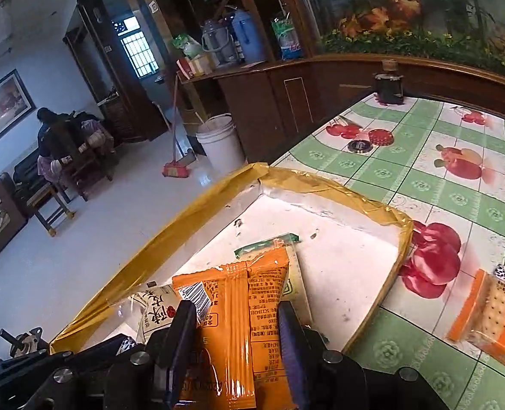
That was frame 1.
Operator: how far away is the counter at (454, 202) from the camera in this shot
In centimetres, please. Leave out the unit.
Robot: 22.3
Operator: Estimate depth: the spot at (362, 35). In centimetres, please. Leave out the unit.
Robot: 97.3
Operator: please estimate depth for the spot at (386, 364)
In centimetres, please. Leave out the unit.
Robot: 13.6
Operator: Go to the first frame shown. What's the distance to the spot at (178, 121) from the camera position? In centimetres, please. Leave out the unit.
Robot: 234.5
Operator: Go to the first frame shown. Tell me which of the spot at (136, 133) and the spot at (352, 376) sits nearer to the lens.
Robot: spot at (352, 376)
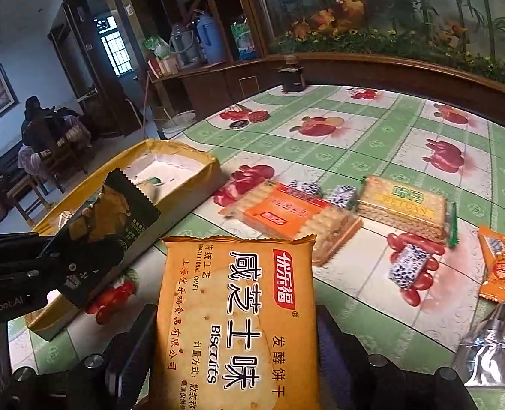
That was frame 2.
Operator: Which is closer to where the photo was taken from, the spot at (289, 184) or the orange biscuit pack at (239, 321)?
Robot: orange biscuit pack at (239, 321)
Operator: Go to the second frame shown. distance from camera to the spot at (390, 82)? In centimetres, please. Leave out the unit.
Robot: 97.1
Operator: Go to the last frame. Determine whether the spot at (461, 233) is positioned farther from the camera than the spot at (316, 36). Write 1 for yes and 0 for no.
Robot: 0
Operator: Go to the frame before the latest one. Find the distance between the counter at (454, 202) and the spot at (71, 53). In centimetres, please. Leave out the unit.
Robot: 554.8
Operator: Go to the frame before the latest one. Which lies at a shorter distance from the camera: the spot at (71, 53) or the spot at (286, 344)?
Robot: spot at (286, 344)
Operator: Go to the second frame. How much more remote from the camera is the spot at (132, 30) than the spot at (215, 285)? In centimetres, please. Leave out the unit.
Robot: 157.8
